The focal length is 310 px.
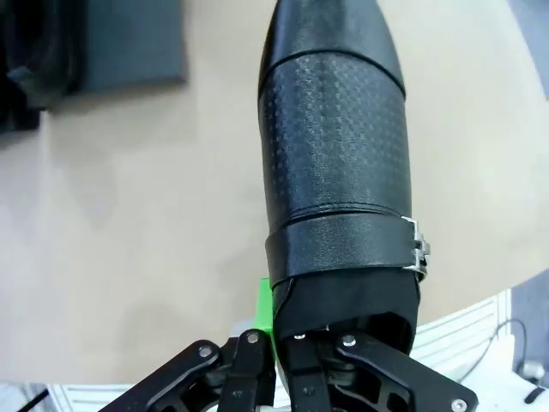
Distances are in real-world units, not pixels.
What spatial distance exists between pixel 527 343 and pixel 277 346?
84.3 centimetres

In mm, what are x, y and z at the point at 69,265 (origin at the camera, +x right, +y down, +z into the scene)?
(-276, 73, 350)

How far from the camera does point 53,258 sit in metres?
0.348

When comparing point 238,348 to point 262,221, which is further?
point 262,221

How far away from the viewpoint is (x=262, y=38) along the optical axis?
14.79 inches

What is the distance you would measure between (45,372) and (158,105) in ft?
1.426

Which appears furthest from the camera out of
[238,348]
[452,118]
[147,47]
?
[452,118]

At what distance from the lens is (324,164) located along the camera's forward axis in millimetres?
114

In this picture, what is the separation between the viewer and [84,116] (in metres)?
0.354

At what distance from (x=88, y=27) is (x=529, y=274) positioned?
76.5cm

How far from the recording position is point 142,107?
0.362 meters

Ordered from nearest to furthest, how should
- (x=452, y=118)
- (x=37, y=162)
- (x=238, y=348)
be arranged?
1. (x=238, y=348)
2. (x=37, y=162)
3. (x=452, y=118)

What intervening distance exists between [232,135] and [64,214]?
0.816 ft

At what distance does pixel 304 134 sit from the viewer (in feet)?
0.388

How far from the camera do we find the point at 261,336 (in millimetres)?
106

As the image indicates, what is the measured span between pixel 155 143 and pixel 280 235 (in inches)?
11.97

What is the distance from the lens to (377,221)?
11.0 cm

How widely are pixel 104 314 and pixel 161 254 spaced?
0.120 meters

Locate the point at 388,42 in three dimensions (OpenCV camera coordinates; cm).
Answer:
(5.5, -8.2, 13.0)

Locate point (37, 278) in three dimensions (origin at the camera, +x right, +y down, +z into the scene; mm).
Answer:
(-338, 96, 344)

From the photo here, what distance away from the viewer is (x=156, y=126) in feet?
1.195

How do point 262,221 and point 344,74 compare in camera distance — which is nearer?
point 344,74

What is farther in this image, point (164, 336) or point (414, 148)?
point (414, 148)
